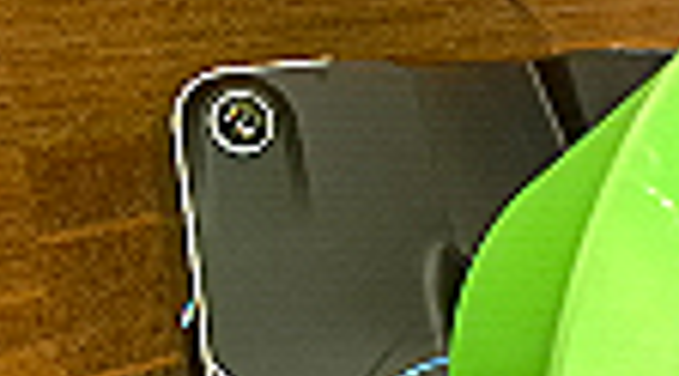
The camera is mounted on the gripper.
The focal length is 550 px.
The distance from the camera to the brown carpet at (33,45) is 705 mm.
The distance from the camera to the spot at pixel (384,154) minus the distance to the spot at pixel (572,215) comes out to 385 mm.
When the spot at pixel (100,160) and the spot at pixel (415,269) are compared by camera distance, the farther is the spot at pixel (100,160).
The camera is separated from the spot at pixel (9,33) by 714 mm.
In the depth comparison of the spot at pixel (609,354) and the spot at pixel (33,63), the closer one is the spot at pixel (609,354).
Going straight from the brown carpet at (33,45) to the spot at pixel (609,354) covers 739 mm.
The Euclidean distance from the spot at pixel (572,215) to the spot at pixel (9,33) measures 773 mm.
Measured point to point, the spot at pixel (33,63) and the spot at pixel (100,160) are 141 mm apart.
